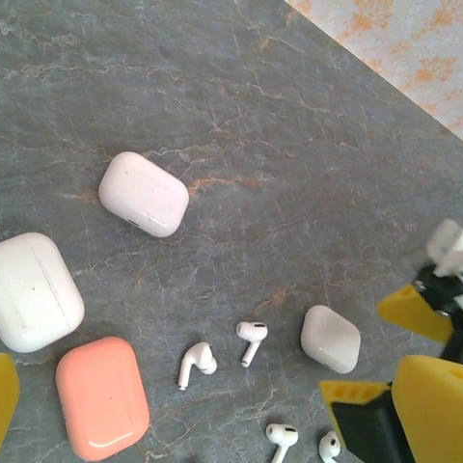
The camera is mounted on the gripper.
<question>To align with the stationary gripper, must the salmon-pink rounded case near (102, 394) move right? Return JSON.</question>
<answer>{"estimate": true}</answer>
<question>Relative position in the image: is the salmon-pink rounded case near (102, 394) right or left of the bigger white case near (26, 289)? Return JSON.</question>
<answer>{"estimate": "right"}</answer>
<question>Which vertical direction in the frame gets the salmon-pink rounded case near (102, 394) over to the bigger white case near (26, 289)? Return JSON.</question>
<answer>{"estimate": "up"}</answer>
